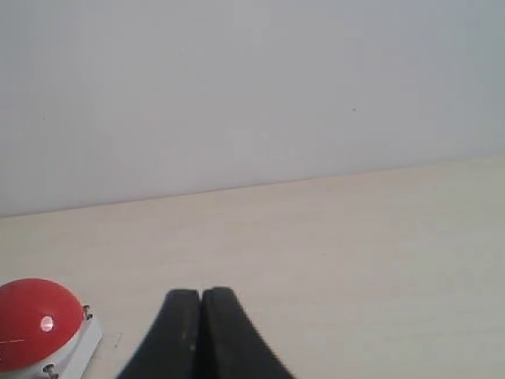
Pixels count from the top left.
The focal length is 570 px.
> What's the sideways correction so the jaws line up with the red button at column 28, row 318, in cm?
11.9 cm left, approximately.
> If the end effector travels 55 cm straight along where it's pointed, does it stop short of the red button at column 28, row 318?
No
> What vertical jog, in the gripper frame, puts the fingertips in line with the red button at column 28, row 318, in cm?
It's 17.0 cm down in the gripper's frame.
